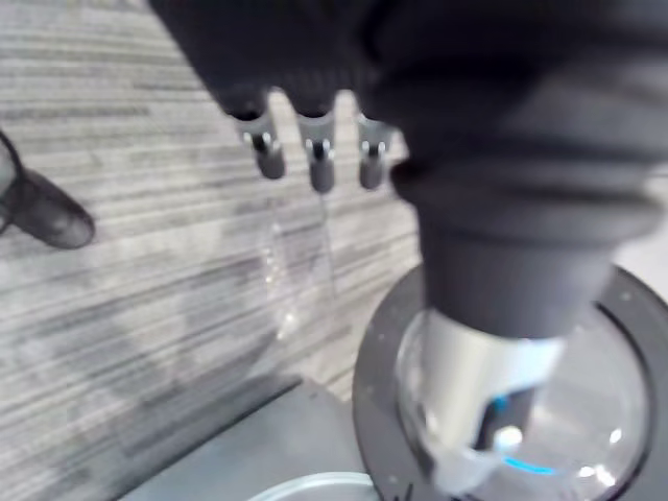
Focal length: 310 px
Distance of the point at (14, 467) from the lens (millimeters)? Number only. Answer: 431
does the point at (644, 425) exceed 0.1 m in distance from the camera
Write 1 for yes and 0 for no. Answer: 1
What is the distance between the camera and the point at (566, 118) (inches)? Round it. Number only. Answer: 2
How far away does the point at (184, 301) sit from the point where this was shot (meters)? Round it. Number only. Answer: 0.56
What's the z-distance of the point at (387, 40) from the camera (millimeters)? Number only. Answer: 52
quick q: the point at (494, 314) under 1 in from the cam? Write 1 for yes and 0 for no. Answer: 0
